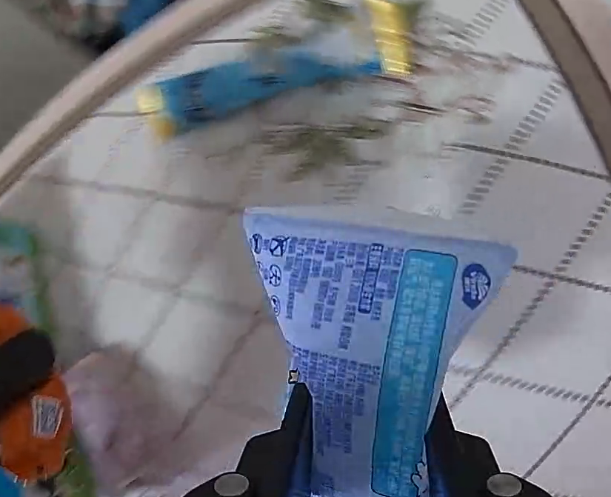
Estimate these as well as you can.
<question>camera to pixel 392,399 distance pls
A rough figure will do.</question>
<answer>9 cm</answer>
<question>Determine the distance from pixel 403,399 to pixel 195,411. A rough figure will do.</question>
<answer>20 cm</answer>
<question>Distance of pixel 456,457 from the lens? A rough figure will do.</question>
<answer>8 cm</answer>
